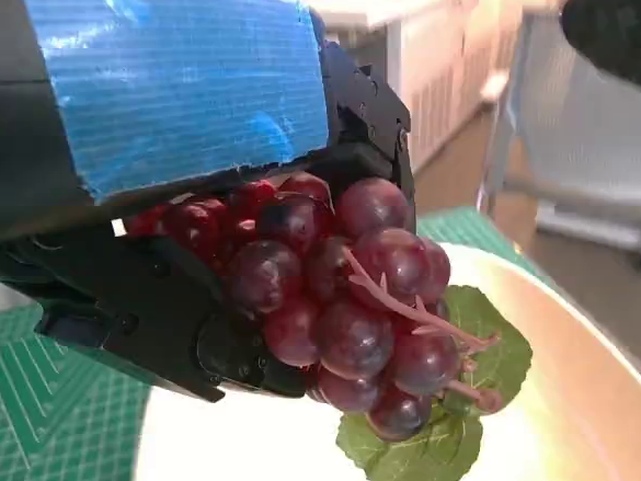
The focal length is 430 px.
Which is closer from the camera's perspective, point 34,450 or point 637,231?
point 34,450

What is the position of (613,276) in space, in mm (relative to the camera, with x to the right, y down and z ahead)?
(1000, 124, 1434)

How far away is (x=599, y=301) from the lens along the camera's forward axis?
1.35 meters

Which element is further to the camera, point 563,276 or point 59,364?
point 563,276

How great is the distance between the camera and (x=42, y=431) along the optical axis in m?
0.33

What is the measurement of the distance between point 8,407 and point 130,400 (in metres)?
0.10

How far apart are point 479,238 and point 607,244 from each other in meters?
1.47

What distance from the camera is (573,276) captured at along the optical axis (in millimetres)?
1454

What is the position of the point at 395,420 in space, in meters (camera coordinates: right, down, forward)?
(0.018, 0.043, 0.103)

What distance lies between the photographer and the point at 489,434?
24.4cm

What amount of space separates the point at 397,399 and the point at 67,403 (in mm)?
340

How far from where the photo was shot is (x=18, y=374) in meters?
0.37

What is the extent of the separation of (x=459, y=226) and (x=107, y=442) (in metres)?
0.37

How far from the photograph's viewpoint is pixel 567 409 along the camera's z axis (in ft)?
0.81

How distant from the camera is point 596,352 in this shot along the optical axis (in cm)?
23.6

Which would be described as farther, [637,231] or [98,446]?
[637,231]

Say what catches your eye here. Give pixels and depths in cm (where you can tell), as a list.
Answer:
- grapes [351,306]
- plate [594,438]: 22.9 cm

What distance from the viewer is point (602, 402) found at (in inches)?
9.04
